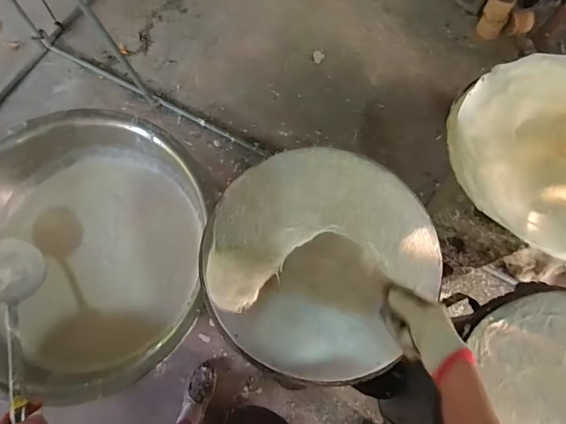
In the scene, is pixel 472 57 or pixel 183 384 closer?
pixel 183 384

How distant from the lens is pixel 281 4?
195.4 centimetres

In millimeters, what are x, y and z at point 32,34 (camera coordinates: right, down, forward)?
(-1132, -800, 1721)

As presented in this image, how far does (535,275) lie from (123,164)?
1.445m

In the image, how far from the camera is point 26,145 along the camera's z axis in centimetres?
79.4

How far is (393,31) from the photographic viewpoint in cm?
188.8

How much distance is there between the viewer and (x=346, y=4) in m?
1.956

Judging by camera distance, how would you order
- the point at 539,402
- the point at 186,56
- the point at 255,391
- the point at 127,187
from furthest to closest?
the point at 186,56 → the point at 255,391 → the point at 127,187 → the point at 539,402

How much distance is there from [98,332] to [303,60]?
1457 millimetres

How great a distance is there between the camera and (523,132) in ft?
2.339

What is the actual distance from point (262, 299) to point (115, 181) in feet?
1.625

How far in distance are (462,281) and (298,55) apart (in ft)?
3.971

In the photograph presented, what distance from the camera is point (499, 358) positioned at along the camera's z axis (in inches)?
23.66

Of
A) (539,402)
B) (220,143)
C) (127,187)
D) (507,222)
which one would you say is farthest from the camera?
(220,143)

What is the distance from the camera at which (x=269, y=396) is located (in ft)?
4.404

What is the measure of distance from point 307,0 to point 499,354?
74.18 inches

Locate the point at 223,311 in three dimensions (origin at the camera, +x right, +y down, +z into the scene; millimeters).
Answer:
(-97, 160, 626)

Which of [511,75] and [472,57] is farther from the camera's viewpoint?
[472,57]

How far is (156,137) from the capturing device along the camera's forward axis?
2.596ft

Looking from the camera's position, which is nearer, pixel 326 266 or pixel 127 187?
pixel 326 266

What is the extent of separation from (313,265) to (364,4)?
5.788ft

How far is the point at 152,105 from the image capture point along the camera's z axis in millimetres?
1664

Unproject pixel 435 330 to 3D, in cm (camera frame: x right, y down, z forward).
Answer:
(20.3, 15.9, 52.5)
